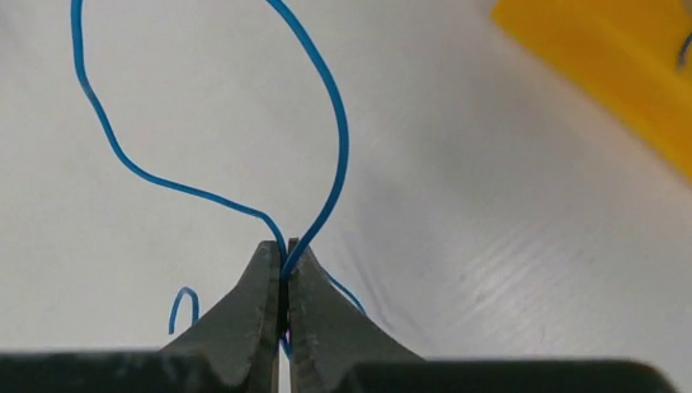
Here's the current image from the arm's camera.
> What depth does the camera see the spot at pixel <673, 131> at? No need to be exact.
Looks like 0.21 metres.
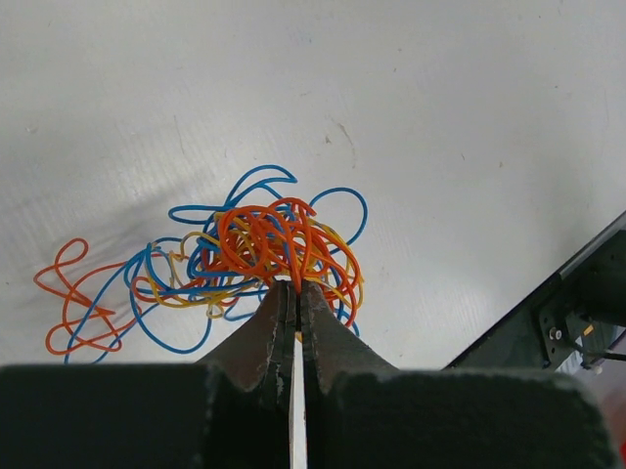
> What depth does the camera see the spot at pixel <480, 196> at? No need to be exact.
Looks like 0.40 metres.
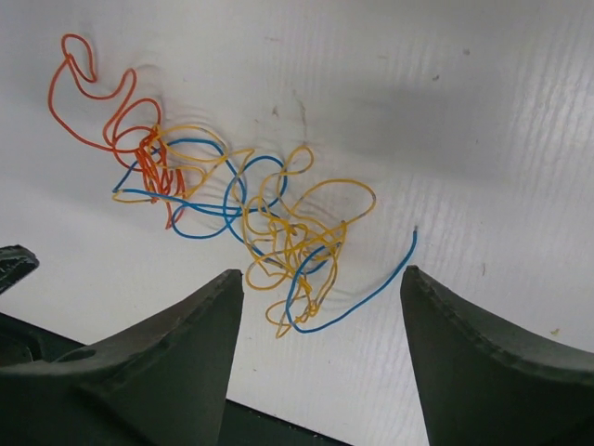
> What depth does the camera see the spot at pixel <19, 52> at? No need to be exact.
Looks like 0.27 metres.
